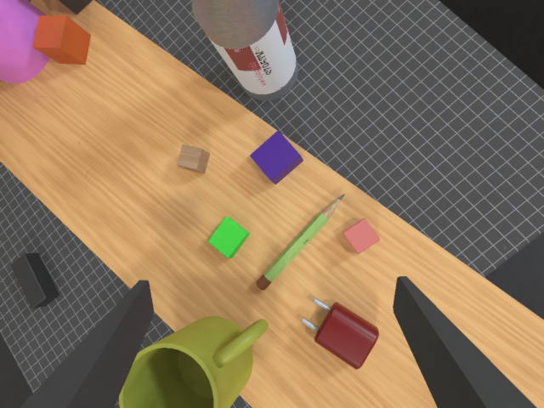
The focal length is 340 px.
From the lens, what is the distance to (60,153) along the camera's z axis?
0.366 m

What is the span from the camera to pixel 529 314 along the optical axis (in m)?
0.258

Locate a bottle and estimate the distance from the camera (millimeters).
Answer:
(252, 43), 230 millimeters

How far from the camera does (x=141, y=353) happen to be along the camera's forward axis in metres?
0.235

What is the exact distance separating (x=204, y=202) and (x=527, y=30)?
28.11 inches

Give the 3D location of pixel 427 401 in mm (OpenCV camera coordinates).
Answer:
(121, 154, 267)

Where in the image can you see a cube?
(193, 158)

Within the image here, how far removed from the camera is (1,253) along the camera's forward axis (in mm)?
371

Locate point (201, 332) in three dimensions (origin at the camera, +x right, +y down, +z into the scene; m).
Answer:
(-0.053, 0.098, 0.262)

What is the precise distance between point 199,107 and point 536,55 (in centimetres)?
70.7

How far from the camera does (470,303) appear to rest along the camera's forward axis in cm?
26.7

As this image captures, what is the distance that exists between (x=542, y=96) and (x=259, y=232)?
0.253 m

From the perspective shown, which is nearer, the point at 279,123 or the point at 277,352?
the point at 277,352

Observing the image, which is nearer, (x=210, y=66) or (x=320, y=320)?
(x=320, y=320)

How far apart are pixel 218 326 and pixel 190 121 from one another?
0.192m

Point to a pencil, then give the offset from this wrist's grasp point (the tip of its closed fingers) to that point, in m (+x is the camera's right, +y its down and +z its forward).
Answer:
(297, 246), offset (0.021, 0.002, 0.162)

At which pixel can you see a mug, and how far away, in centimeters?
[184, 376], 30.8 centimeters

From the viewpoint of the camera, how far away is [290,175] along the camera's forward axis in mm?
309

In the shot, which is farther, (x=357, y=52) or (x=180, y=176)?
(x=180, y=176)

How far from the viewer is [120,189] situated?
1.135ft

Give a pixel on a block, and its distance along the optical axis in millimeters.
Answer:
[276, 157], 291 millimeters

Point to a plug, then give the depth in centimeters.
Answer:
(344, 334), 26.1 centimeters

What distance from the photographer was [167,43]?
35.1cm
